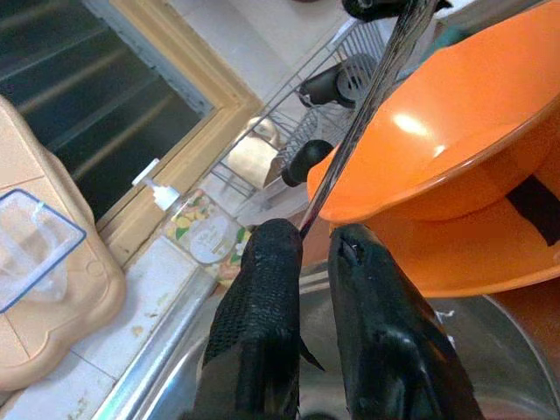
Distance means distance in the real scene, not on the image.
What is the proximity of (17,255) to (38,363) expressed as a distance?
0.122 metres

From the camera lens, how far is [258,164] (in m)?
0.542

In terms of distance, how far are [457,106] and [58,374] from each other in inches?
19.64

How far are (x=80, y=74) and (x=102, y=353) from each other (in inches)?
19.30

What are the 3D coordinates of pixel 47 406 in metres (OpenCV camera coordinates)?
(-0.264, 0.216, 0.391)

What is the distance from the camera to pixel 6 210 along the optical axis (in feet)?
1.315

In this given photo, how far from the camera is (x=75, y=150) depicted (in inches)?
22.70

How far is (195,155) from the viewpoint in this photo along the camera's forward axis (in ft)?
2.058

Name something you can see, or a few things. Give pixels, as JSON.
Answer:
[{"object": "handle", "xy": [367, 97]}]

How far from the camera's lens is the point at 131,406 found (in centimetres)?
39.9

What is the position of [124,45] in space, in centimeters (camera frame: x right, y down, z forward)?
(-31.8, -33.3, 69.5)

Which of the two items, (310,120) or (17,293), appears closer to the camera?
(17,293)

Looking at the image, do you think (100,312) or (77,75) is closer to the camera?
(100,312)

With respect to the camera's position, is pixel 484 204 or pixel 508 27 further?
pixel 508 27

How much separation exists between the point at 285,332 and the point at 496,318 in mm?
150

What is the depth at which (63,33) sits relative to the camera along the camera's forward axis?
63.5 cm

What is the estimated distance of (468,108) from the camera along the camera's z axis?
268 millimetres

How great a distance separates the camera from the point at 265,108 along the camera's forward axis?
756 mm
